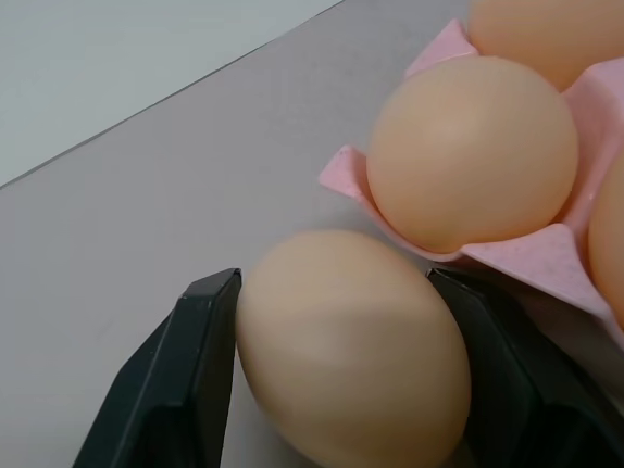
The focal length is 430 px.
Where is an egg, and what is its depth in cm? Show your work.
Location: (473, 152)
Edges: (367, 174), (575, 128)
Size in pixels = √((575 − 367)² + (174 − 128)²) = 213 px
True size ≈ 3.4 cm
Depth = focal length × true size ÷ size in pixels = 430 × 3.4 ÷ 213 = 6.9 cm
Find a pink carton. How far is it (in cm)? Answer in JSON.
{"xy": [546, 260], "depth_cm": 6.2}
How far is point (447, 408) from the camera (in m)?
0.068
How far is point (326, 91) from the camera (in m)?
0.140
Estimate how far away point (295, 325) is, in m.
0.072
